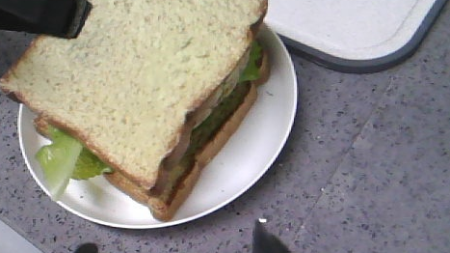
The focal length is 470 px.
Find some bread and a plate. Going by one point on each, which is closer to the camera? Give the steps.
Bread: at (159, 49), depth ≈ 26.0 cm
Plate: at (251, 150), depth ≈ 29.2 cm
Compare the depths: 26.0 < 29.2
Closer to the camera: bread
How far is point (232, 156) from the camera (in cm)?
29.4
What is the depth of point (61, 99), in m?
0.259
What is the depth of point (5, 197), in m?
0.315
